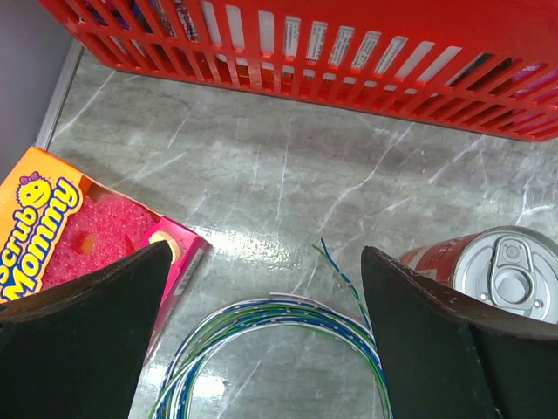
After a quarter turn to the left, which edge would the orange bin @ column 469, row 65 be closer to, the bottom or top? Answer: top
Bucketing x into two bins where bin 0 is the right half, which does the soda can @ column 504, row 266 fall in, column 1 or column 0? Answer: column 0
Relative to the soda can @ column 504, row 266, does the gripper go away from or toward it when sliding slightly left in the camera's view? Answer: away from
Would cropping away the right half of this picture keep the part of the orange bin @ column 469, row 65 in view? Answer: no
